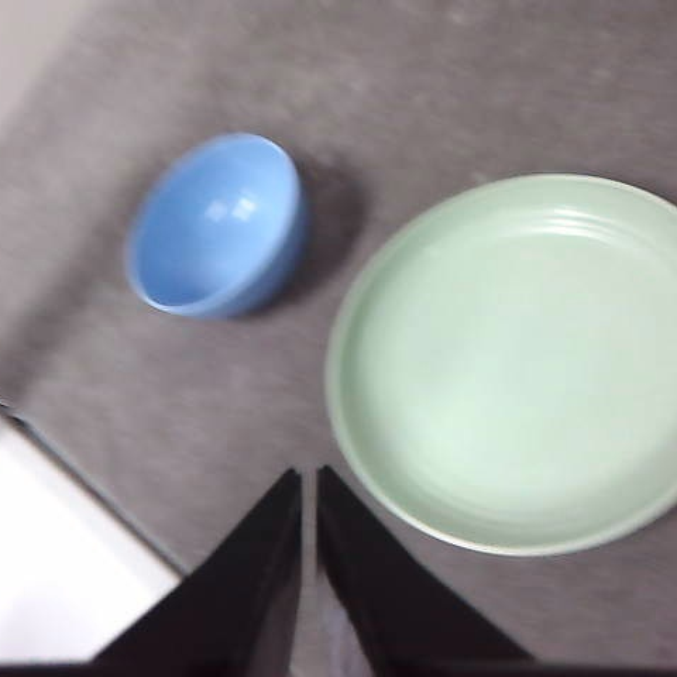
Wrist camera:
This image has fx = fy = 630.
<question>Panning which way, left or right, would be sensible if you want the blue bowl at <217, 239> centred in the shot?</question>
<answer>Left</answer>
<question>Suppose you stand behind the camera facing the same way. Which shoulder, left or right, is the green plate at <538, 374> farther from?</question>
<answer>Left</answer>
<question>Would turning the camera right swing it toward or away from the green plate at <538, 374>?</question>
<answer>Toward</answer>
